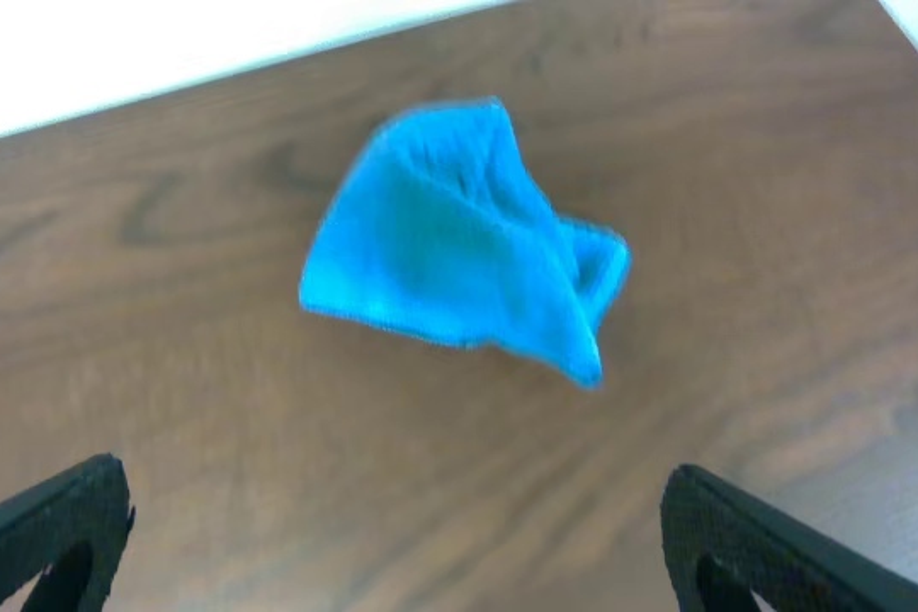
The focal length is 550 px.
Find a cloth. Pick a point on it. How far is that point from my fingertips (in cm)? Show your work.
Where the fingertips would meet: at (389, 506), depth ≈ 9.5 cm
Cloth: at (447, 262), depth ≈ 27.4 cm
Ahead = object depth - fingertip depth = 27.4 - 9.5 = 17.9 cm
Right of the fingertips ≈ 2.8 cm
Down from the fingertips ≈ -5.5 cm
Distance = √(ahead² + right² + down²) = √(17.9² + 2.8² + (-5.5)²) = 18.9 cm
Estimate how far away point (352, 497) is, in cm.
28.6
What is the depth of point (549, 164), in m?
0.348
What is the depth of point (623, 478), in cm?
29.3
